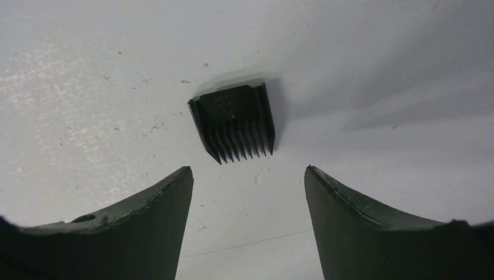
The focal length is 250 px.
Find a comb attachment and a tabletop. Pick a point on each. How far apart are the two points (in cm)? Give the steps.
Comb attachment: pixel (233, 121), depth ~ 16.2 cm
Tabletop: pixel (378, 70), depth ~ 14.9 cm
Gap in the image plane ~ 9.3 cm
Depth gap = 16.2 - 14.9 = 1.3 cm
Total distance = sqrt(gap in the image plane**2 + depth gap**2) = sqrt(9.3**2 + 1.3**2) = 9.4 cm
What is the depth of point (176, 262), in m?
0.12
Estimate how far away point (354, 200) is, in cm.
9.0
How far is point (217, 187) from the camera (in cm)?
19.5
